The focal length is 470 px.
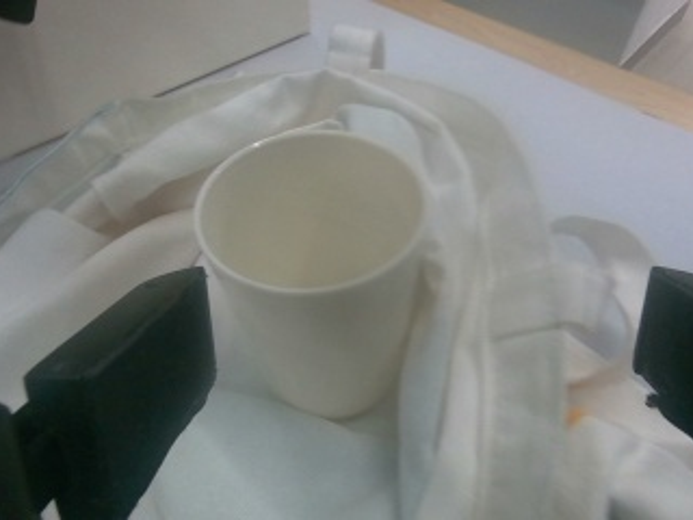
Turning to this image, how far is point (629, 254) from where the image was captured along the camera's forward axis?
234 millimetres

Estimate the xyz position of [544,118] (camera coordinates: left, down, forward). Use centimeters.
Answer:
(-15.5, -11.1, 35.6)

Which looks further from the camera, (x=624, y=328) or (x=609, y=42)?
(x=609, y=42)

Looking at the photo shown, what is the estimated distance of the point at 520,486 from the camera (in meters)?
0.15

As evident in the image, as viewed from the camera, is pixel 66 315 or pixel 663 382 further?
pixel 66 315

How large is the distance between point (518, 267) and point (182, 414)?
5.16 inches

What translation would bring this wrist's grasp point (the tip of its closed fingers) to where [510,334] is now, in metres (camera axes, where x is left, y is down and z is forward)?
(-0.042, 0.021, 0.056)

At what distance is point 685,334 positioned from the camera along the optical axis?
0.08m

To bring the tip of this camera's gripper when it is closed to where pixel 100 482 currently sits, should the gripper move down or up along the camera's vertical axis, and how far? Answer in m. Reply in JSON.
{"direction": "down", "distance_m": 0.022}

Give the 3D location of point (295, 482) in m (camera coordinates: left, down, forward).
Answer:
(0.019, 0.085, 0.183)

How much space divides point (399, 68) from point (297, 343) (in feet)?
1.07

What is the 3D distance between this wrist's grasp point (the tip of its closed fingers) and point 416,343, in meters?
0.09

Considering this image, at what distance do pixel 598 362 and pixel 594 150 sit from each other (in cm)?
19.0

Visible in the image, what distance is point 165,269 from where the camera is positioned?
0.23 metres

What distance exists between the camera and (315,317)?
14.0 cm

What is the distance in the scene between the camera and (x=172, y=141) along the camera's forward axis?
0.22 meters

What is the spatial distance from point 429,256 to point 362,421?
73 mm

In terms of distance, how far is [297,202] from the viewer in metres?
0.18

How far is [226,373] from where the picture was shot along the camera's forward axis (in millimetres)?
206

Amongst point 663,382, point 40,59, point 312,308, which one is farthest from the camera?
point 40,59

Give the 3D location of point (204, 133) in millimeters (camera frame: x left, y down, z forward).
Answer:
(66, -60, 226)

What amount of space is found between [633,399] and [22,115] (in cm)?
38.5

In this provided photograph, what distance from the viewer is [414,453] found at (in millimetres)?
172

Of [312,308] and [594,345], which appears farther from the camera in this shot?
[594,345]

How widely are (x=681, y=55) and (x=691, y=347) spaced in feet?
7.20

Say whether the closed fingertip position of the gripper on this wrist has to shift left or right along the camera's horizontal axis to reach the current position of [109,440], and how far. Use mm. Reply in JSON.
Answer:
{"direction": "left", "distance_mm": 48}

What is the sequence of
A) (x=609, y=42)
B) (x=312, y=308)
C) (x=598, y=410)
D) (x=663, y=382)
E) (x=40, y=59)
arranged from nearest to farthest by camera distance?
(x=663, y=382)
(x=312, y=308)
(x=598, y=410)
(x=40, y=59)
(x=609, y=42)
